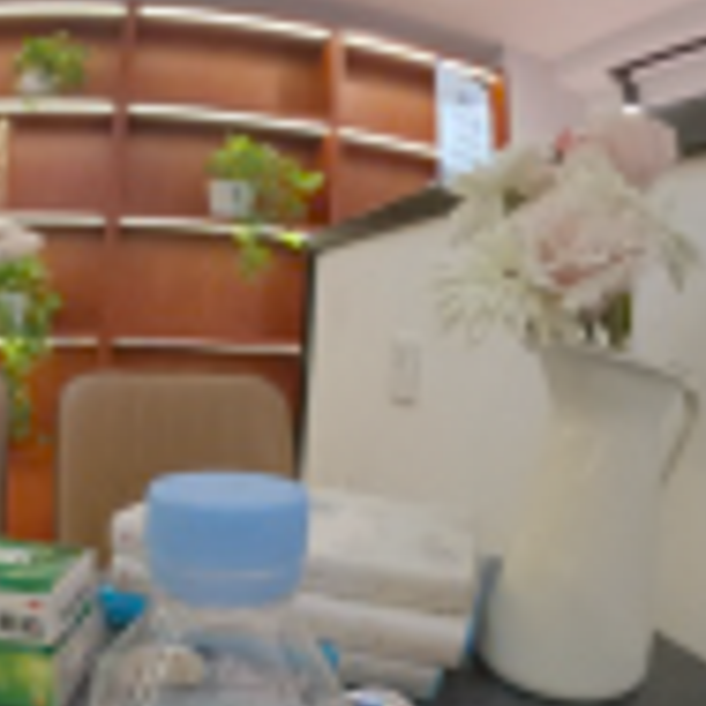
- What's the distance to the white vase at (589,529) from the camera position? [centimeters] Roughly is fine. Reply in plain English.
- Relative to the camera, the white vase at (589,529) sits at a depth of 35 centimeters.
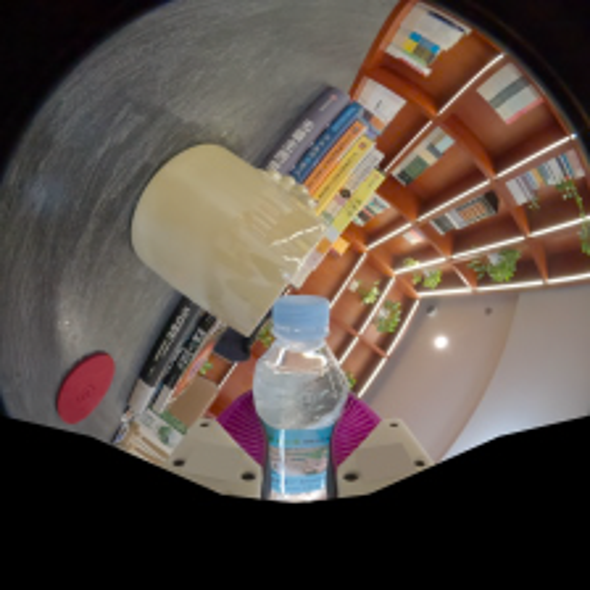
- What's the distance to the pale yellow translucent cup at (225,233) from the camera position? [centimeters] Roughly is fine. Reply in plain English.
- Relative to the camera, the pale yellow translucent cup at (225,233) sits at a depth of 9 centimeters.
